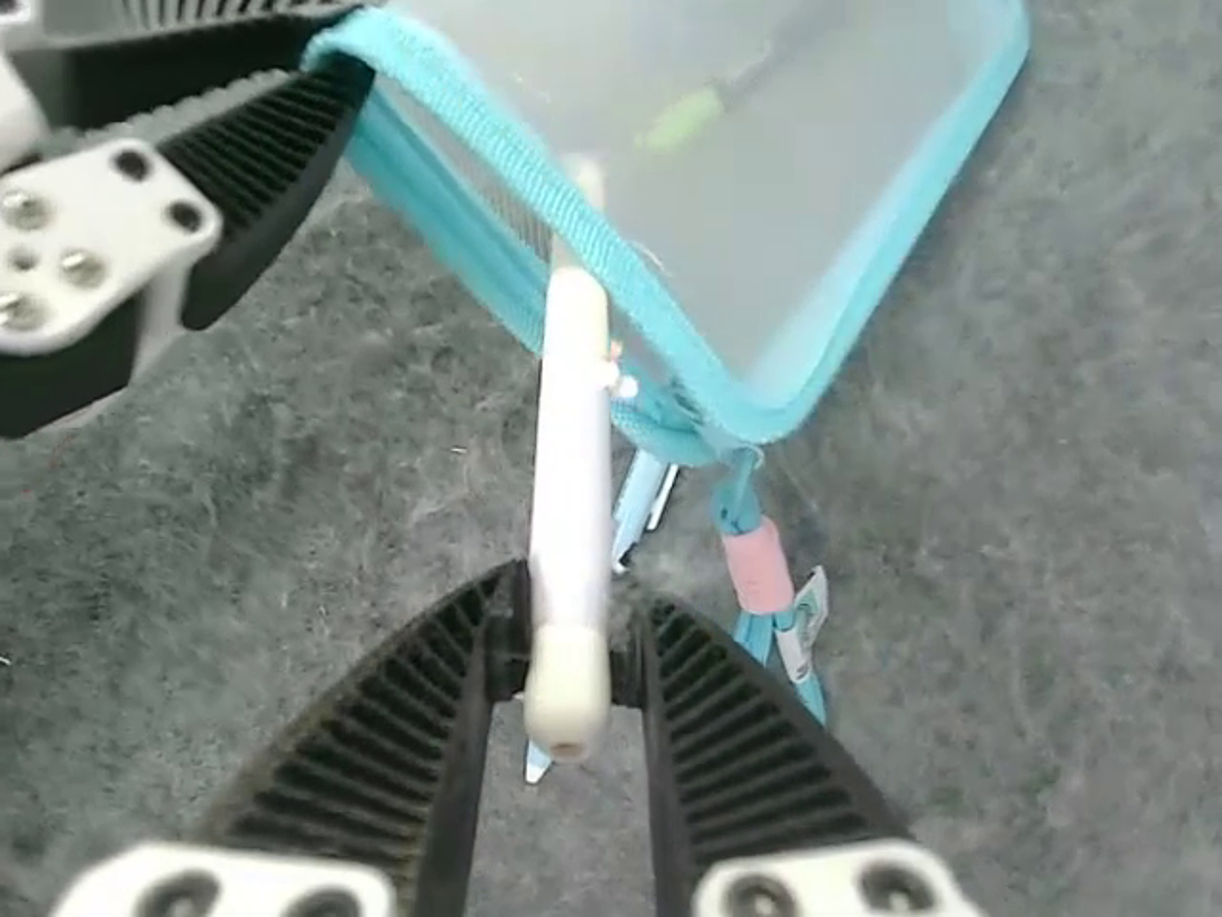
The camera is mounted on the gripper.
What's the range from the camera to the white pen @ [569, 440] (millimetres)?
About 147 millimetres from the camera.
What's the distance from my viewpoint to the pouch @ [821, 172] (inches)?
The depth is 9.6 inches.
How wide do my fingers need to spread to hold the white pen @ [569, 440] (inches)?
That'd be about 0.5 inches.
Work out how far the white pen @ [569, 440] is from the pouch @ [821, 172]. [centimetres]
Roughly 14.1 centimetres in a straight line.
